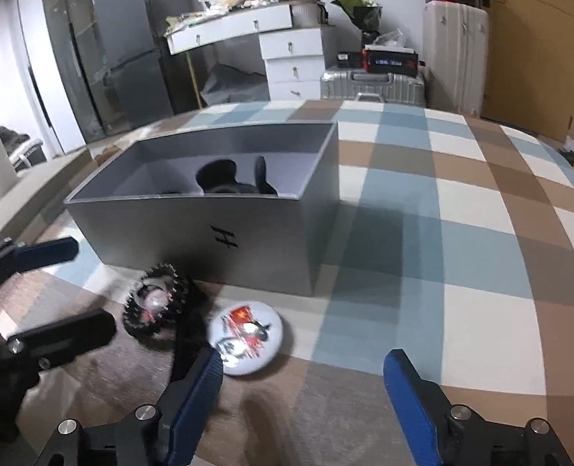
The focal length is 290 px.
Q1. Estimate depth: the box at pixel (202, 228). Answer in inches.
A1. 5.7 inches.

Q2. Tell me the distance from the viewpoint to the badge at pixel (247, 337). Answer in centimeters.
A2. 13.4 centimeters.

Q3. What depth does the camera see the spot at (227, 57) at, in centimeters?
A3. 186.4 centimeters.

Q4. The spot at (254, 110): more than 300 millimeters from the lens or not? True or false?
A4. True.

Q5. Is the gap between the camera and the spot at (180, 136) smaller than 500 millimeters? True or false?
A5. True.

